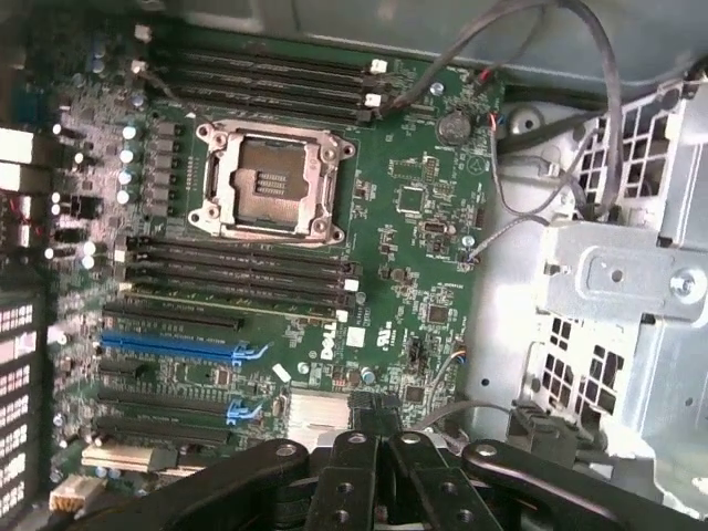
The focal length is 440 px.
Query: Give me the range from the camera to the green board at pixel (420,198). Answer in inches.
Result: 11.4 in.
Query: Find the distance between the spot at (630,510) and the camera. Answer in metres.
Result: 0.078 m.
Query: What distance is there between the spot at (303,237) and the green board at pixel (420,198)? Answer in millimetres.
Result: 82 mm.
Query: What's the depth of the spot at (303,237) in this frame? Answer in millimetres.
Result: 288 mm.
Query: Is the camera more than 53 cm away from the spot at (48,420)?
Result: No.
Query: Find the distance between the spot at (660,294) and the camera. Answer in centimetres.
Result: 21.8 cm.
